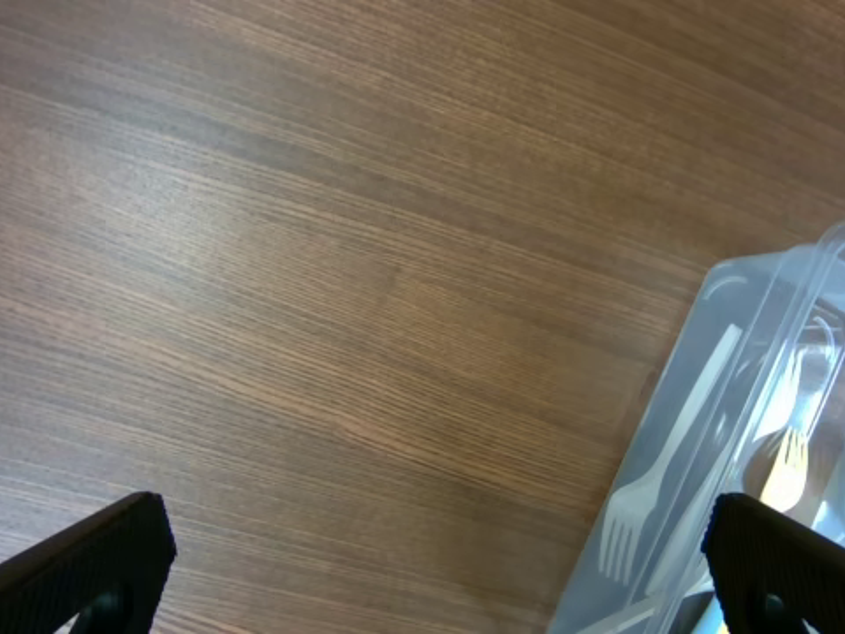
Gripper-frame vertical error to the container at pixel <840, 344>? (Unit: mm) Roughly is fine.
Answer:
Move 101 millimetres down.
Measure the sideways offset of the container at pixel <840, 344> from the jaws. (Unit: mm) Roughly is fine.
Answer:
Should be 251 millimetres to the right.
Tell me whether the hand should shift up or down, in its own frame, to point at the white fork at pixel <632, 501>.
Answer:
It's down in the gripper's frame.
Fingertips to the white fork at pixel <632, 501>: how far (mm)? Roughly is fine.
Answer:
My estimate: 288 millimetres.
